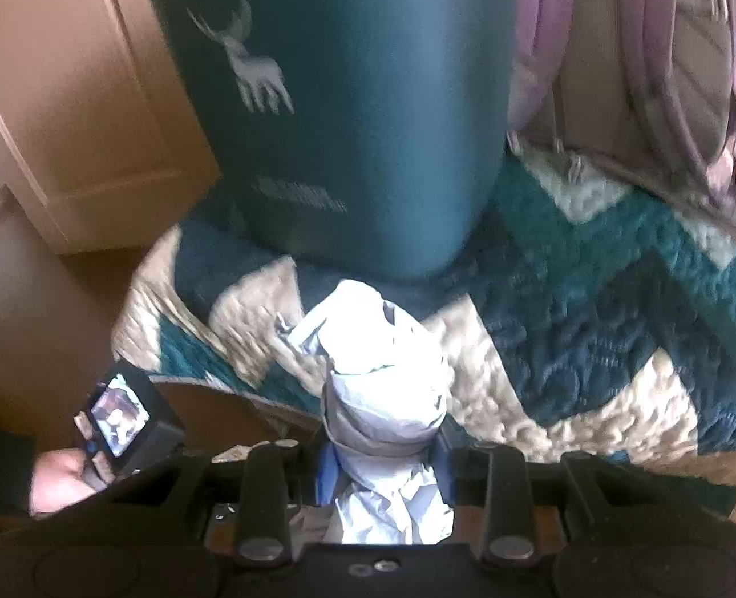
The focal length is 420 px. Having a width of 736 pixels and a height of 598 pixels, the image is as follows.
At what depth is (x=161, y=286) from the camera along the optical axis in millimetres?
346

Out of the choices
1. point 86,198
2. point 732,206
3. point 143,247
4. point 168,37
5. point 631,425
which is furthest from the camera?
point 143,247

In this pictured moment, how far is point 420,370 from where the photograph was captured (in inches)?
4.67

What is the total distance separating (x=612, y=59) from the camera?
12.10 inches

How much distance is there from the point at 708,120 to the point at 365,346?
1.339 ft

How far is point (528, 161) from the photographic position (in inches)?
14.87

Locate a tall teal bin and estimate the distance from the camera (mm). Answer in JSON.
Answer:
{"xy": [351, 110], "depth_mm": 194}

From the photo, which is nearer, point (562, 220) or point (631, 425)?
point (631, 425)

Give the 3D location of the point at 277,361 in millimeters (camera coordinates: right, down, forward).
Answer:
(-73, 50, 333)

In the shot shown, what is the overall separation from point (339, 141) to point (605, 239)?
23.1 cm

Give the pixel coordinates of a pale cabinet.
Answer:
(55, 81)

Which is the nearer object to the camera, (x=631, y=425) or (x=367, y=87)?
(x=367, y=87)

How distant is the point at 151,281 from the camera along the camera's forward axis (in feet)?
1.149

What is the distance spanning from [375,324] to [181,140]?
79.5cm

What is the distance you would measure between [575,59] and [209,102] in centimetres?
33.1

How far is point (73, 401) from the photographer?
73.1 cm

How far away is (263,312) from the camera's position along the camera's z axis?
0.309m

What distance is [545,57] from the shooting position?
1.082ft

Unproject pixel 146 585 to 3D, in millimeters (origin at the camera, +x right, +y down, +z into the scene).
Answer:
(-31, 38, 41)
